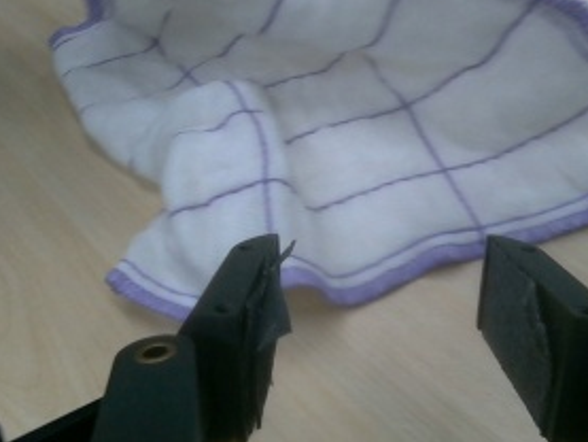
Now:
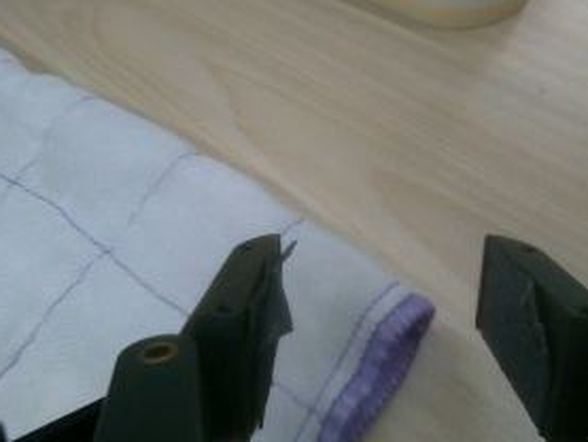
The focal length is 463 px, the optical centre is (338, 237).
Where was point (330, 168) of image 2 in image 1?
[479, 157]
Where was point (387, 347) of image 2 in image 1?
hidden
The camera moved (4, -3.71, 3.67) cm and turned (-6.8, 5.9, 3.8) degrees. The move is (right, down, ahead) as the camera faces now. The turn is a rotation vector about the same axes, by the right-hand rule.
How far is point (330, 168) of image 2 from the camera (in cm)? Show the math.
Same point in image 1: (479, 157)
Lens distortion: small
With the camera's turn undone = (479, 157) rotated by (6.8, -5.9, -3.8) degrees = (424, 94)
Shift in x = 424 − 330 = 94 px
Pixels from centre = 424 − 338 = 86 px
Depth = (focal length × move right − pixels from centre × move ahead) / shift = (463 × 4 − 86 × 3.67) / 94 = (1852 − 315.62) / 94 = 1536.38 / 94 = 16.3 cm
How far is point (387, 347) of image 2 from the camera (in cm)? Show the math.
Same point in image 1: hidden, so can't triangulate
Depth ≈ 9.7 cm
